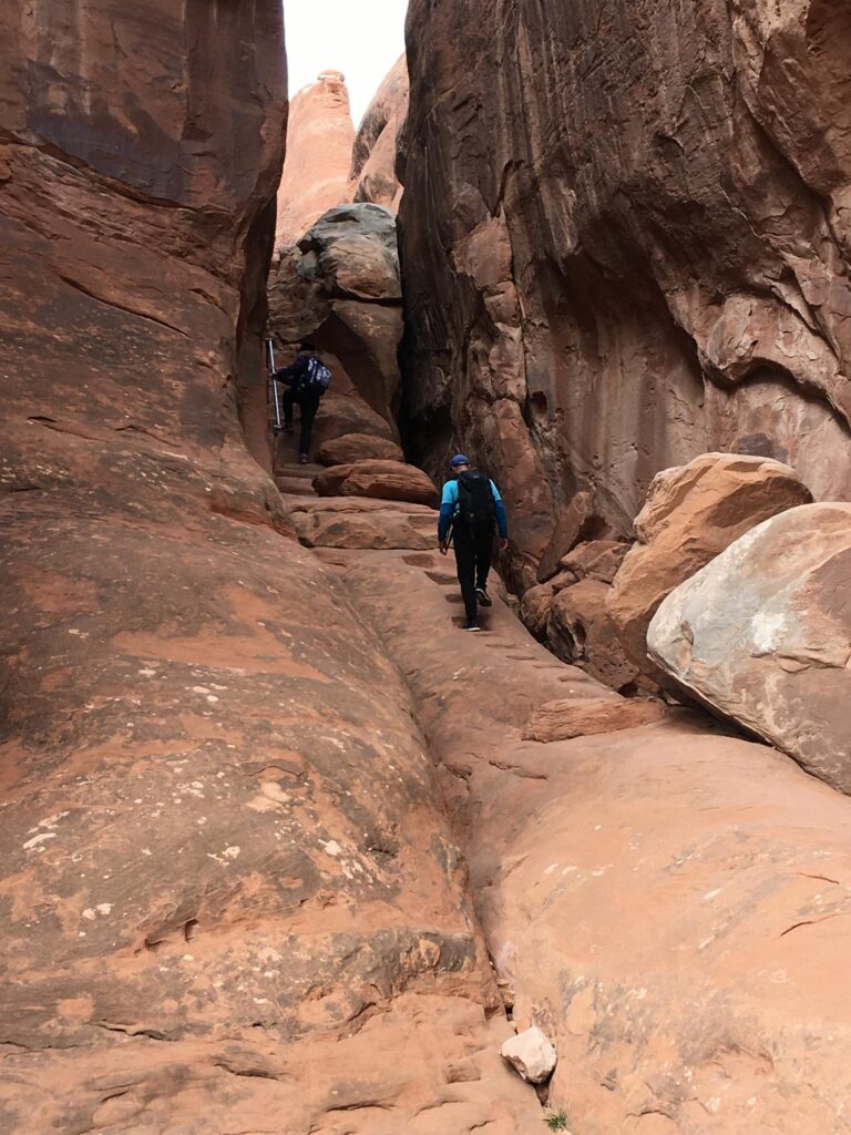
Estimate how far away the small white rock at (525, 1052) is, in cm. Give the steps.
Opposite edges: (508, 1038), (547, 1081)
Real size ≈ 23.8 cm
Apparent size = sqrt((547 - 508)^2 + (1081 - 1038)^2) = 58 px
Focal length ≈ 940 px
Depth = focal length * real size / apparent size = 940 * 23.8 / 58 = 385.7 cm
